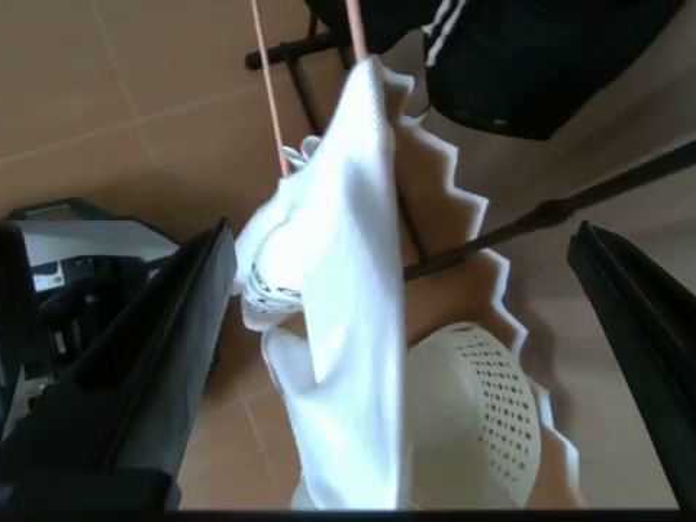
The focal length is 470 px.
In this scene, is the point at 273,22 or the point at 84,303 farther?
the point at 273,22

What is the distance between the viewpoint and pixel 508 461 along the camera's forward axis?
108.2 centimetres

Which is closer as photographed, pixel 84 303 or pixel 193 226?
pixel 84 303

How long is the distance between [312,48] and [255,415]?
1018 mm

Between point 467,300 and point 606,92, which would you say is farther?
point 467,300

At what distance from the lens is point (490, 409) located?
3.945 feet

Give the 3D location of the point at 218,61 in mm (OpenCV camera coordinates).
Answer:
(-369, -567, 1350)

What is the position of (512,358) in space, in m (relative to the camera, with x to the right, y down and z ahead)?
(0.364, 0.217, 1.030)

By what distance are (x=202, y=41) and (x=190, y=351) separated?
1448 millimetres

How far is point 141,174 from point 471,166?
0.892 m

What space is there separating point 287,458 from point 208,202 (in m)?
0.712

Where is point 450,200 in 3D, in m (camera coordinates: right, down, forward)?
(0.293, -0.174, 1.348)

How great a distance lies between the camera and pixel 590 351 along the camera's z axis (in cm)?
103.1

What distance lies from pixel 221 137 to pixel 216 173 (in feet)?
0.345

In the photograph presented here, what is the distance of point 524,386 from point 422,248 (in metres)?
0.457

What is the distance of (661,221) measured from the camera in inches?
30.00

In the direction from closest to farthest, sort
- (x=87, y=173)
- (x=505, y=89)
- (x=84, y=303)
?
(x=505, y=89) < (x=84, y=303) < (x=87, y=173)

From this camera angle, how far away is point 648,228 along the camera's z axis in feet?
2.604

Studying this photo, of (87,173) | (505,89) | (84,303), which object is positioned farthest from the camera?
(87,173)

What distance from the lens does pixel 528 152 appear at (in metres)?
1.005

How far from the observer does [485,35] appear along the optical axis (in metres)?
0.579

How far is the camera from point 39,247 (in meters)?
1.038

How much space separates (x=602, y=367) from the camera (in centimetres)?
100.9
